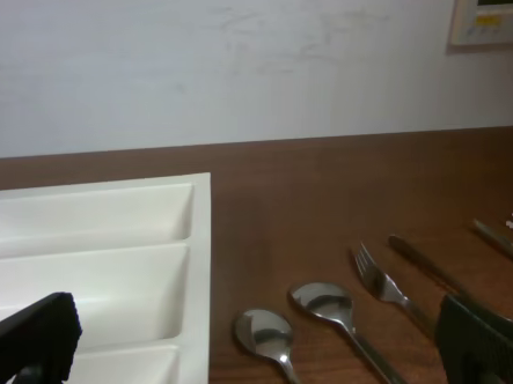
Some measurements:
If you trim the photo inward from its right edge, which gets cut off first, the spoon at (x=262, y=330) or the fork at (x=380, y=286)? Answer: the fork
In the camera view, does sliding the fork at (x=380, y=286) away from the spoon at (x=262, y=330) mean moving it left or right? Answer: right
